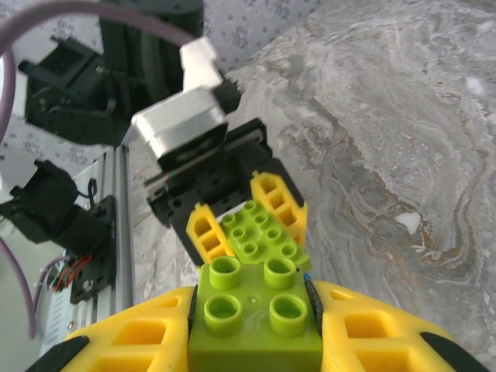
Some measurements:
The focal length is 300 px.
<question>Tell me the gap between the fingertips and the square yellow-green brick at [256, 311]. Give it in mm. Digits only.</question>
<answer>17</answer>
